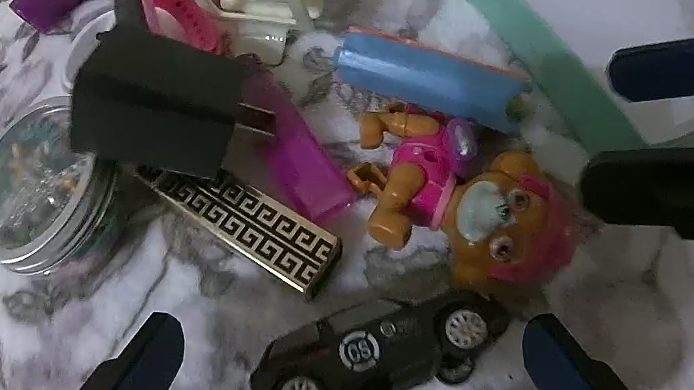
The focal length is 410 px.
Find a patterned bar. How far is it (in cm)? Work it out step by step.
Pixel: (252, 233)
Opposite edges: (221, 240), (254, 188)
Size in the image = sqrt((254 - 221)^2 + (240 - 188)^2) = 62 px
True size ≈ 1.9 cm
Depth = focal length * true size / size in the image = 410 * 1.9 / 62 = 12.6 cm
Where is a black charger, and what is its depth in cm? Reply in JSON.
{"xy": [159, 107], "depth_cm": 10.1}
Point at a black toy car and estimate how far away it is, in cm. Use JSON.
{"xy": [379, 359], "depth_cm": 9.3}
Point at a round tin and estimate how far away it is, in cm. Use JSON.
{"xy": [40, 196], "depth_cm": 11.4}
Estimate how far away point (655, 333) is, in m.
0.118
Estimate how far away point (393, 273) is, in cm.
13.1
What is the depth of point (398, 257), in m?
0.134
